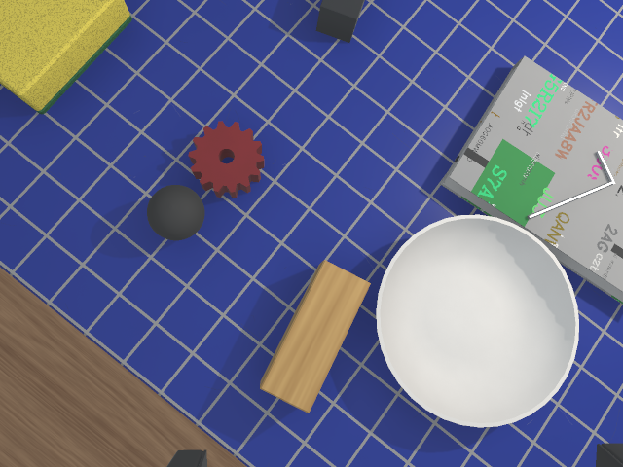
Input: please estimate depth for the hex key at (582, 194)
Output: approx. 40 centimetres
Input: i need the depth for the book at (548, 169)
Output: approx. 41 centimetres
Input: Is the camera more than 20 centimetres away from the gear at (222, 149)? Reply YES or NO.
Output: YES
